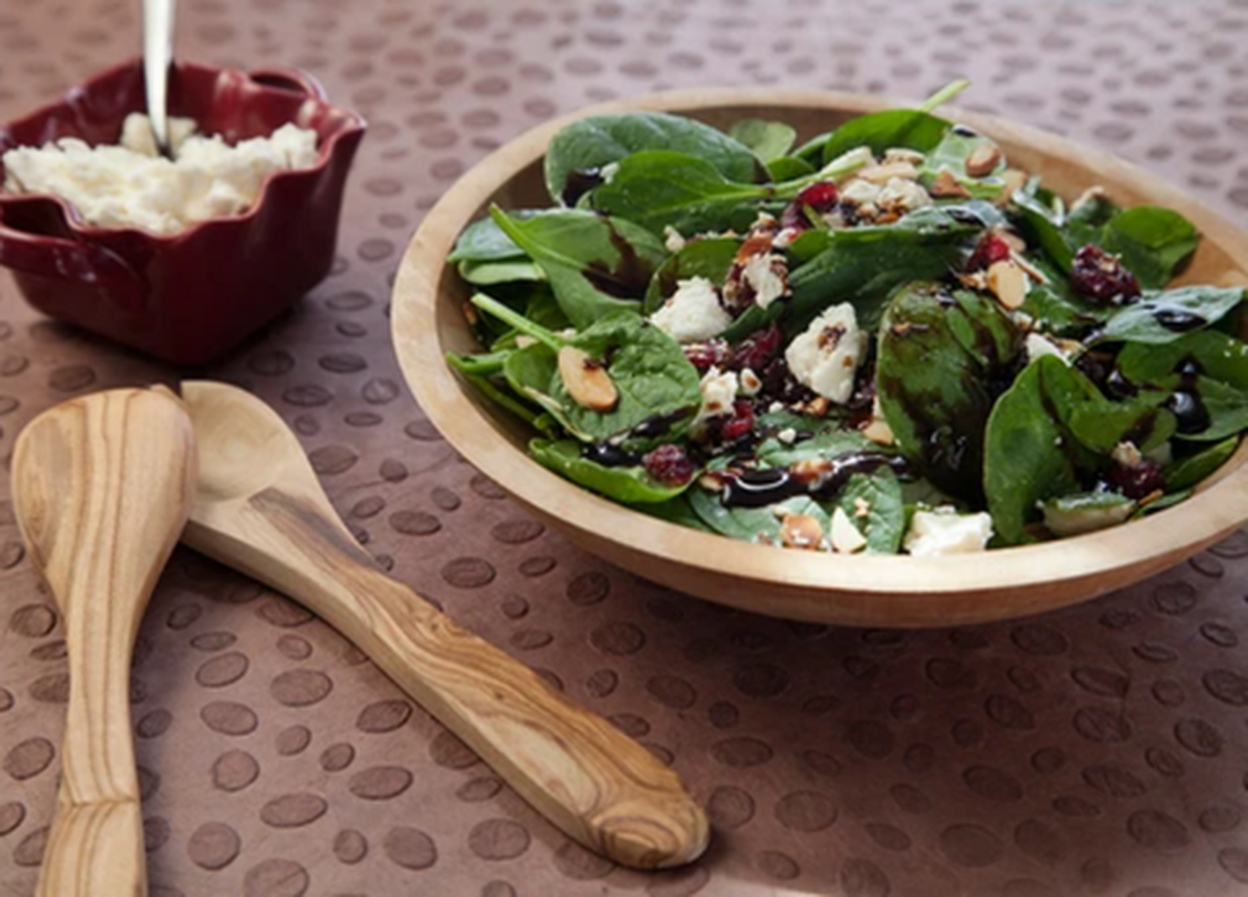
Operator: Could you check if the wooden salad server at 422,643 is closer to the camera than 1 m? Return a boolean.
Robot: True
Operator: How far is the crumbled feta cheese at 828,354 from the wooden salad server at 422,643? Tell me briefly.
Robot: 0.139 m
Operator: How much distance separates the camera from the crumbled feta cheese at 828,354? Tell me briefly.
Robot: Close to 0.641 m.
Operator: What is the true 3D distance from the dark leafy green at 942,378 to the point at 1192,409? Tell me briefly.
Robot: Best guess: 0.077 m.
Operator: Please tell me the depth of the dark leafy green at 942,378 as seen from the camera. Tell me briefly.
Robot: Close to 0.623 m.
